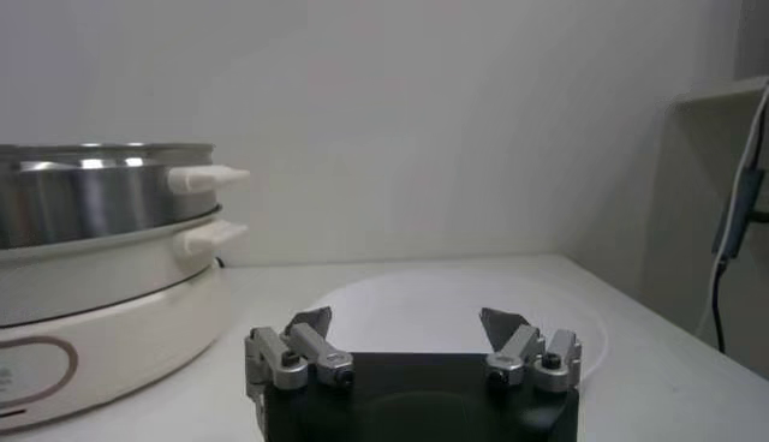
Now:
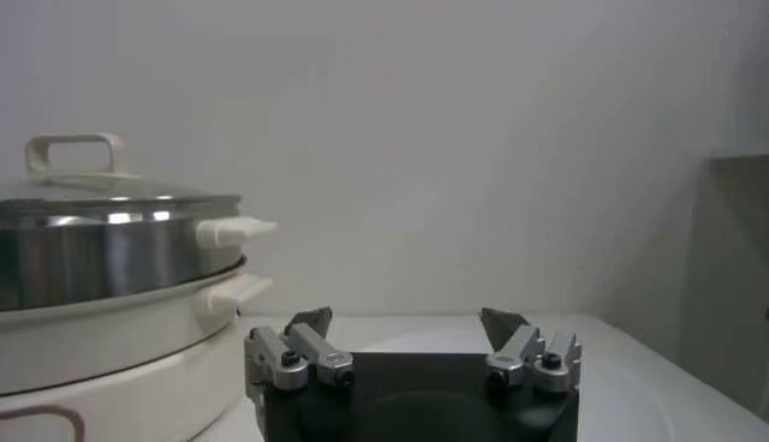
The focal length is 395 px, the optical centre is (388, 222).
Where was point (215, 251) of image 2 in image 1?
[190, 197]
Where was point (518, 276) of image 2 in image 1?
[491, 222]
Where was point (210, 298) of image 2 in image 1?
[187, 241]
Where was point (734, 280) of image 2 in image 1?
[694, 220]
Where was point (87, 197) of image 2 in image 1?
[58, 143]
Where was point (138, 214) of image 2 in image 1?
[111, 160]
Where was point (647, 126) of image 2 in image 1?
[616, 71]
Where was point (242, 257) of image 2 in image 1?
[217, 205]
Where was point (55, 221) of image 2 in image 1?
[29, 166]
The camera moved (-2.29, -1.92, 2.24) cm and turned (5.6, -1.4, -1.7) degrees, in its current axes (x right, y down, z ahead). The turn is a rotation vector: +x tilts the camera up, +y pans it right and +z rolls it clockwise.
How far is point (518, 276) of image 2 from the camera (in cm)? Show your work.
In image 1: (491, 222)
Lens distortion: small
Without the rotation = (491, 222) rotated by (-5.6, 1.4, 1.7) degrees = (501, 264)
Parallax in x = 501 - 518 = -17 px
Pixels from centre = 501 - 388 = 113 px
Depth = (focal length · move right - pixels from centre · move ahead) / parallax = (395 · (-2.29) - 113 · 2.24) / (-17) = (-904.55 - 253.12) / (-17) = -1157.67 / (-17) = 68.1 cm
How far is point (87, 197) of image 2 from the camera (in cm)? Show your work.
In image 1: (58, 143)
Lens distortion: small
Without the rotation = (58, 143) rotated by (-5.6, 1.4, 1.7) degrees = (81, 174)
Parallax in y = 174 - 197 = -23 px
Pixels from centre = 174 - 222 = -48 px
Depth = (focal length · move down - pixels from centre · move ahead) / parallax = (395 · (-1.92) - (-48) · 2.24) / (-23) = (-758.4 - (-107.52)) / (-23) = -650.88 / (-23) = 28.3 cm
